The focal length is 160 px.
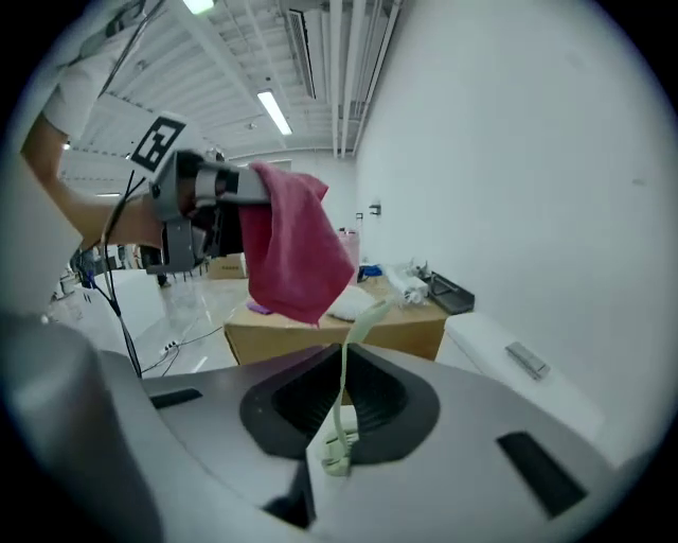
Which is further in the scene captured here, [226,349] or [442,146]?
[226,349]

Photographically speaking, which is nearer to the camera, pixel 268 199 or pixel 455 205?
pixel 268 199

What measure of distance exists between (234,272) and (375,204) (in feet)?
8.238

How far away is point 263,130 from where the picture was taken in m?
2.463

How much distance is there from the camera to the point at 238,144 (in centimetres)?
279.8

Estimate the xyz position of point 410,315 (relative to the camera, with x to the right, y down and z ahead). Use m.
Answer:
(0.214, 0.157, 0.469)

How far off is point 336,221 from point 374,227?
73.89 inches

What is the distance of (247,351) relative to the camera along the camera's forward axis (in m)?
0.431

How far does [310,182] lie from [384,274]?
76.6 cm

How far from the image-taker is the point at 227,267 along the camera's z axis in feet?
8.032

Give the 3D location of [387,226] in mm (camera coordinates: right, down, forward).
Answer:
(395, -354, 1371)

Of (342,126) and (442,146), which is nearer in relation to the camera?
(442,146)

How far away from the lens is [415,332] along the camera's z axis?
0.440 metres

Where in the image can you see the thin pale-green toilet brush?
(343, 371)

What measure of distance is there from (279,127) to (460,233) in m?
3.072

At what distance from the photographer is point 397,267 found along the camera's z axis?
79.6 centimetres

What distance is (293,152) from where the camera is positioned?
3271 mm

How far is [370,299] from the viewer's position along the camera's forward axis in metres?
0.458
